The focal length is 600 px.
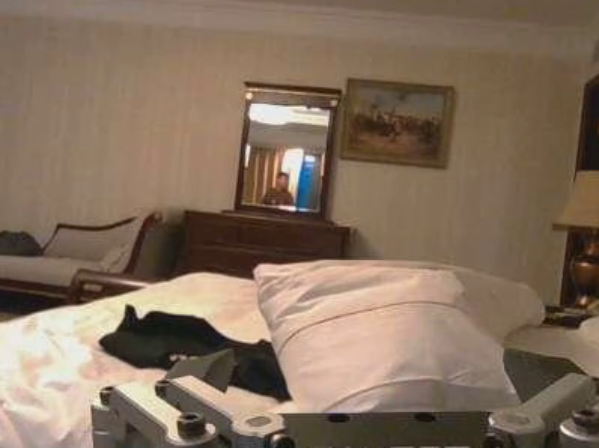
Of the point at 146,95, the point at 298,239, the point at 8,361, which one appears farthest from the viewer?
the point at 146,95

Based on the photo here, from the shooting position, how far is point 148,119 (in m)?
4.537

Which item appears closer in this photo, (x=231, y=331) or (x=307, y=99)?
(x=231, y=331)

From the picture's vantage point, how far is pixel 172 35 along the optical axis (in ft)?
14.786

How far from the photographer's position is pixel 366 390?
2.868 ft

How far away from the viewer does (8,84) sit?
15.380 feet

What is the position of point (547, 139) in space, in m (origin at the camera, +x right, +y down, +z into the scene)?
(1.762, -0.607, 4.117)

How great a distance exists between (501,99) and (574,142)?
59.2 cm

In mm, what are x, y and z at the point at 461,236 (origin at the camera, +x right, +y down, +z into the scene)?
(1164, 92, 4214)

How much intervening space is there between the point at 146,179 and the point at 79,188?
536 millimetres

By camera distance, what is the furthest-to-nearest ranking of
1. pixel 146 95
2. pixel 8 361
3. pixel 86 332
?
pixel 146 95 > pixel 86 332 > pixel 8 361

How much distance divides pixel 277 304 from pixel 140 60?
3847 mm

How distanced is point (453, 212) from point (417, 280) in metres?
3.269

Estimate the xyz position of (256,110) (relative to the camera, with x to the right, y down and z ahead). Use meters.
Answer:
(-0.313, -0.836, 4.389)

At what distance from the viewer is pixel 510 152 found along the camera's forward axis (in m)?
4.157

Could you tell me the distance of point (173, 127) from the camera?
451.1cm

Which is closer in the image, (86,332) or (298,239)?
(86,332)

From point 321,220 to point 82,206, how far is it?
1841 mm

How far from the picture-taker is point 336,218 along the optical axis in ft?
14.258

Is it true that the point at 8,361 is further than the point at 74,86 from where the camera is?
No

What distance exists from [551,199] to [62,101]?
3.712 metres

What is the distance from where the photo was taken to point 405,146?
4.267m

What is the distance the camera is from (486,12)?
4004mm
